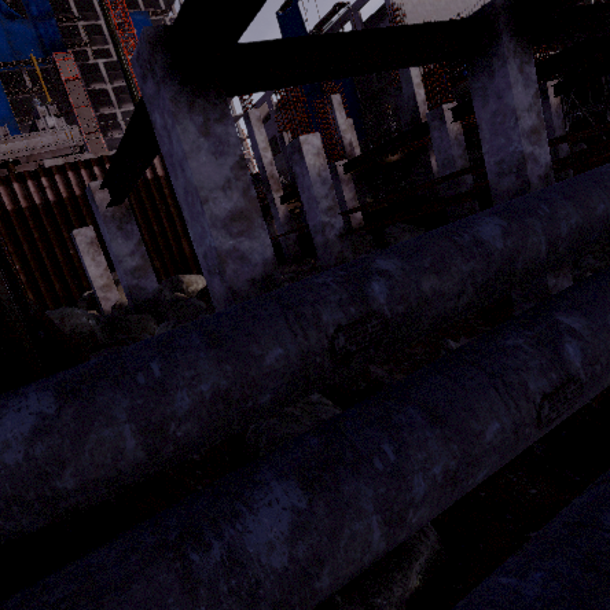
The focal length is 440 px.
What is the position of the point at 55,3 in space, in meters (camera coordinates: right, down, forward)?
(-42.43, -50.56, 74.29)

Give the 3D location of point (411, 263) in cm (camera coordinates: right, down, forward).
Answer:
(66, -25, 296)

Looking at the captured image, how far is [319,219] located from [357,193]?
46.5 feet

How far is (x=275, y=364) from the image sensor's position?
7.57 feet

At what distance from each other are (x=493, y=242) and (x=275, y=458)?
89.0 inches

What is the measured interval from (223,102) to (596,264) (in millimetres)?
8454

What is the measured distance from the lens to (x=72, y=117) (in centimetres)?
6863

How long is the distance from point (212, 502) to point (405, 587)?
1.32 m

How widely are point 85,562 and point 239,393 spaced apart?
99 centimetres

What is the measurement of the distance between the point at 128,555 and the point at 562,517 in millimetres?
1693

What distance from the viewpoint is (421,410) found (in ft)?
7.37

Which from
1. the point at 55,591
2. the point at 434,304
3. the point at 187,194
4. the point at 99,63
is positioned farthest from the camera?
the point at 99,63

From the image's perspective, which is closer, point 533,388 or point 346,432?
point 346,432

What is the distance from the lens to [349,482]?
1900 millimetres

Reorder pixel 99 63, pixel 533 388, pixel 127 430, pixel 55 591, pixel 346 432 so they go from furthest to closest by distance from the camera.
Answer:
pixel 99 63 → pixel 533 388 → pixel 346 432 → pixel 127 430 → pixel 55 591

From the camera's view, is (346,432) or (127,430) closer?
(127,430)

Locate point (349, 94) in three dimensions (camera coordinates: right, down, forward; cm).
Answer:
(366, -1870, 4208)

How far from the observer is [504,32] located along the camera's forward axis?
265 inches

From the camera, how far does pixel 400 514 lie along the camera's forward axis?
1960mm

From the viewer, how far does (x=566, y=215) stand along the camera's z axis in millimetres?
3767

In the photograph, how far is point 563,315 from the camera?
2975mm

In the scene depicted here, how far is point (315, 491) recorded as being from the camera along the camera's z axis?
6.03 feet

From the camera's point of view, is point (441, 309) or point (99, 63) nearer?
point (441, 309)
